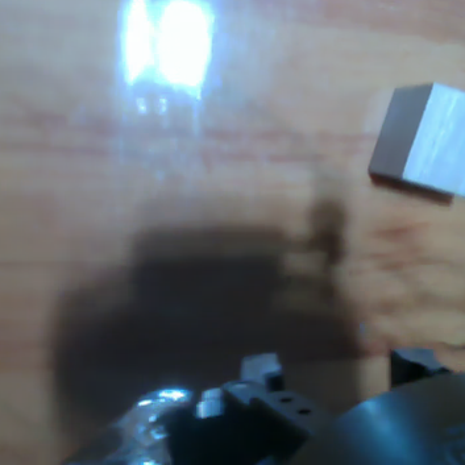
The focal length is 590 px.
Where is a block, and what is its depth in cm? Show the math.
Location: (447, 131)
Endpoints: (429, 187), (459, 90)
Apparent size = √((459 − 429)² + (187 − 90)²) = 102 px
Real size ≈ 6.0 cm
Depth = focal length × real size ÷ apparent size = 590 × 6.0 ÷ 102 = 34.7 cm
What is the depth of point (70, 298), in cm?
41.6
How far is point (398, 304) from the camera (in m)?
0.443
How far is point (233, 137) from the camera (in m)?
0.409
